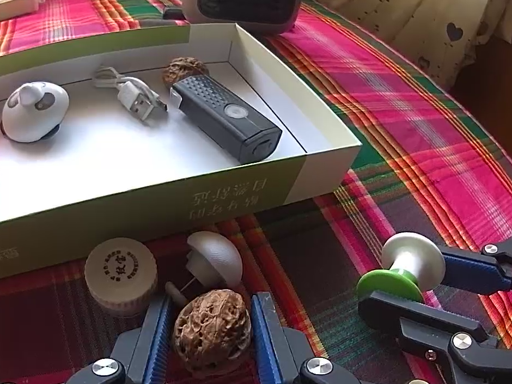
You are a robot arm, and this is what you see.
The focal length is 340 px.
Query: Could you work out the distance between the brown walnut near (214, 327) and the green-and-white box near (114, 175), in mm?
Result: Approximately 99 mm
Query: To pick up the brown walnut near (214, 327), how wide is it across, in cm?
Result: Approximately 2.6 cm
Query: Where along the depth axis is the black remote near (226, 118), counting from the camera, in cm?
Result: Approximately 16.7 cm
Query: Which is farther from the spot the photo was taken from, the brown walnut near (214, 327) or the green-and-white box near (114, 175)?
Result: The green-and-white box
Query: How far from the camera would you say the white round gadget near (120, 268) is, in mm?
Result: Approximately 116 mm
